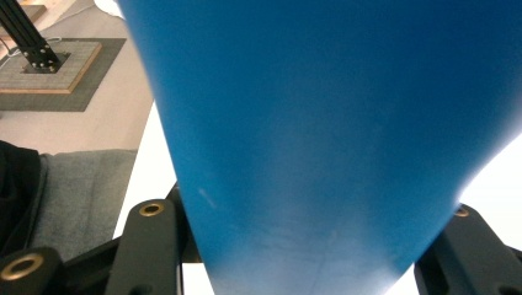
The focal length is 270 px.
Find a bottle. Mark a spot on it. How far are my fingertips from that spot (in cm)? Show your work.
Where the fingertips would meet: pixel (281, 162), depth ≈ 11.2 cm
Bottle: pixel (319, 134), depth ≈ 4.2 cm
Ahead = object depth − fingertip depth = 4.2 − 11.2 = -7.0 cm
Right of the fingertips ≈ 0.0 cm
Down from the fingertips ≈ -0.9 cm
Total distance = √(ahead² + right² + down²) = √((-7.0)² + 0.0² + (-0.9)²) = 7.1 cm
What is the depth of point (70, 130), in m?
1.102
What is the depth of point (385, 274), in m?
0.074
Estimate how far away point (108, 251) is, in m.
0.070
